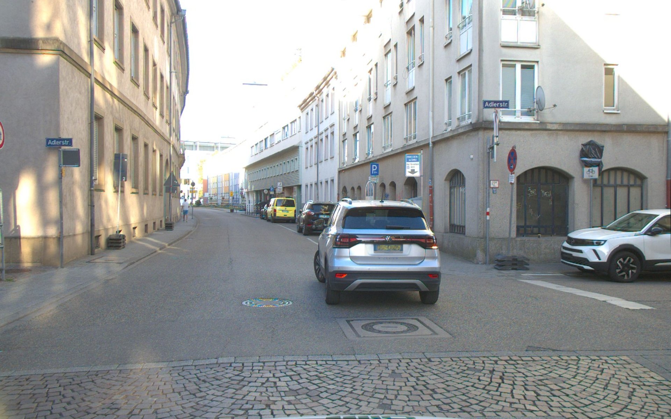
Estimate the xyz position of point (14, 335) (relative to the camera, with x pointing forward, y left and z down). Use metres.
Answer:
(6.99, 4.05, 1.53)

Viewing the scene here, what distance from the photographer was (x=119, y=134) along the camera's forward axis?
20.7m

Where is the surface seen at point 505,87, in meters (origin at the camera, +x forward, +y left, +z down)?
(15.56, -4.53, -3.12)

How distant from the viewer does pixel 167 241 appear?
22.6m

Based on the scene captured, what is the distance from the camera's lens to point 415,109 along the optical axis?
21.4 metres

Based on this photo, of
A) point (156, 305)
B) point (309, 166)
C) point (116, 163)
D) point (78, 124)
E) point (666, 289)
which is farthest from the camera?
point (309, 166)

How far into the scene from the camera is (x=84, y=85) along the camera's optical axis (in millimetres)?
15662

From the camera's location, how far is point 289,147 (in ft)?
176

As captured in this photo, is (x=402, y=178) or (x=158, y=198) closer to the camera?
(x=402, y=178)

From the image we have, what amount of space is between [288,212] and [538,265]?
30449 mm

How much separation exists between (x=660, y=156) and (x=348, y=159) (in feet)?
65.1

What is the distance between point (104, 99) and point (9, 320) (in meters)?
11.5

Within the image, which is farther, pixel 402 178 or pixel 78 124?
pixel 402 178

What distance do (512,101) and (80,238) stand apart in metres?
12.3

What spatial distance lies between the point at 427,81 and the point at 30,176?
12590 mm

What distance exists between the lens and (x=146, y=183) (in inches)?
1039

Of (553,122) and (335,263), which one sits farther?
(553,122)

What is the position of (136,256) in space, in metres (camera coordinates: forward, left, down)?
(16.48, 5.96, 1.40)

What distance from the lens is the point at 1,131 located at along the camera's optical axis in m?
11.5

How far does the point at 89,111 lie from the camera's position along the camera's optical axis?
52.9ft

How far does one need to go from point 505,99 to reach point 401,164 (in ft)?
29.7

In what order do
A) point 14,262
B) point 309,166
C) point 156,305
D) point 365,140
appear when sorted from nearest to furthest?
1. point 156,305
2. point 14,262
3. point 365,140
4. point 309,166

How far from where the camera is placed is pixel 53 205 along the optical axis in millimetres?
13743
